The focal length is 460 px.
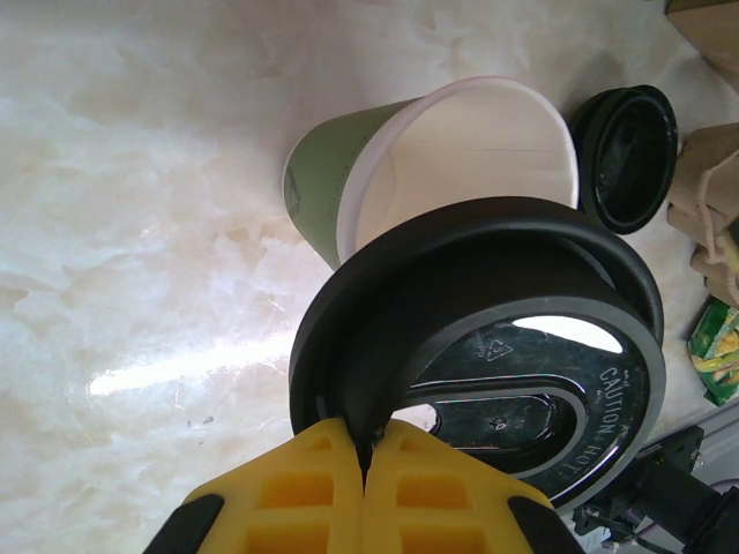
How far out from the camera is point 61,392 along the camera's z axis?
0.206 metres

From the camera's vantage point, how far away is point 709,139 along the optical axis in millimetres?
333

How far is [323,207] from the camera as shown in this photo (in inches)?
5.78

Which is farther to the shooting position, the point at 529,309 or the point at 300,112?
the point at 300,112

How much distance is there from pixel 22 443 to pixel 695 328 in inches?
21.45

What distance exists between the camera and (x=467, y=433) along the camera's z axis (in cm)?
10.4

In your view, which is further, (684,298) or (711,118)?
(684,298)

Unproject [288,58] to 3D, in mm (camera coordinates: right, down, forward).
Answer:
(-33, -101, 205)

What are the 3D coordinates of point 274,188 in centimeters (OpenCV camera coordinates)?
(-4.2, -4.5, 22.0)

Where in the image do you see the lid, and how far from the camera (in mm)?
(497, 300), 77 mm

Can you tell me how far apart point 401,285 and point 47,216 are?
168mm

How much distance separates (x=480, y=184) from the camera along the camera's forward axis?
0.190 m

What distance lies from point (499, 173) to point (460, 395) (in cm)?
11.3

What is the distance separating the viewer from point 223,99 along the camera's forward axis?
0.198 meters

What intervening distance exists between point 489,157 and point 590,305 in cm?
11.0

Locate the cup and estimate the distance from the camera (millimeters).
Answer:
[462, 150], 190 millimeters

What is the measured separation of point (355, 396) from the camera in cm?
8.3

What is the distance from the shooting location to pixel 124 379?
216 millimetres

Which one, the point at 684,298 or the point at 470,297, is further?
the point at 684,298
